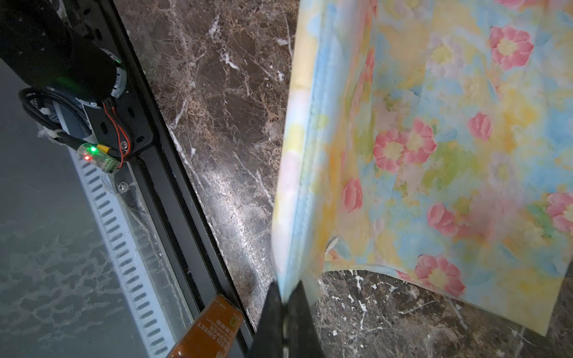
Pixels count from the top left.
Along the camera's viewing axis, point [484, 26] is 22.0 cm out.
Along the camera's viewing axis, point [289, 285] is 8.2 cm out.
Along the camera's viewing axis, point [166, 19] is 27.0 cm out.
